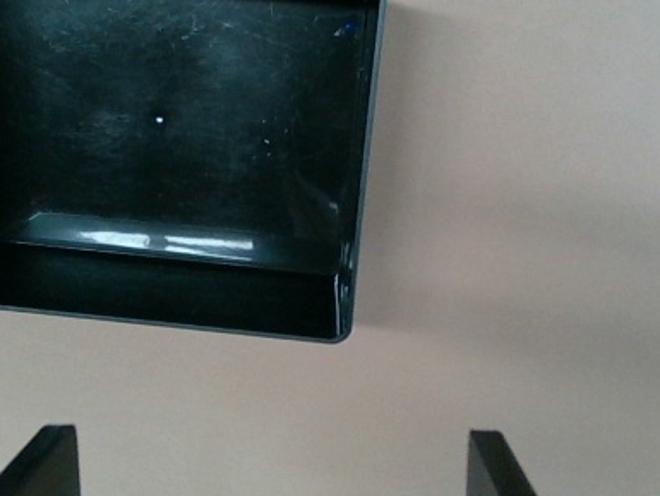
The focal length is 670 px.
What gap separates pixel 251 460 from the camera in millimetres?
600

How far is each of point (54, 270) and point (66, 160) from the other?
0.293ft

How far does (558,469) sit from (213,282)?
33.8 cm

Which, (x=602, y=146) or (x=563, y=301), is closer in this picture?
(x=602, y=146)

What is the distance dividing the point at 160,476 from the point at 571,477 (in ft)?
1.19

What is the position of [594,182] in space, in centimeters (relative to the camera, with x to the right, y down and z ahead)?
(20.2, -5.0, 50.5)

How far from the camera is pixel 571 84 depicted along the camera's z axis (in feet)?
1.59

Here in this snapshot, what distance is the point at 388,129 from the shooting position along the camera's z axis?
1.647ft

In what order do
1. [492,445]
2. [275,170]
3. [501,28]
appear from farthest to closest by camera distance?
[275,170]
[501,28]
[492,445]

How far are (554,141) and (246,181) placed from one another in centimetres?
23.8

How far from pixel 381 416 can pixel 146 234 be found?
25.0 centimetres

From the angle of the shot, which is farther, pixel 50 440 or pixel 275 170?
pixel 275 170

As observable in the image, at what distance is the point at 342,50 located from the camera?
1.585 ft

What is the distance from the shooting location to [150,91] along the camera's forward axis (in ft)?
1.65

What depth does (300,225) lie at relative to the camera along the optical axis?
0.53 meters

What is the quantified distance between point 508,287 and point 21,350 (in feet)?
1.37

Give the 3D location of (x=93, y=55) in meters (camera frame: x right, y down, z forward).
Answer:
(-0.180, -0.147, 0.494)

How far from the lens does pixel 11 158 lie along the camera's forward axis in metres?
0.52

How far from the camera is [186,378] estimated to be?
22.79 inches

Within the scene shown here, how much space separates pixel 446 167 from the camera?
509mm

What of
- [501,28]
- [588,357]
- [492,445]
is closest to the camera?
[492,445]

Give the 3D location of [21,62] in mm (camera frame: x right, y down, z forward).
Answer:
(-238, -143, 499)

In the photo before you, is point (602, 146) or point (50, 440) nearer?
point (50, 440)
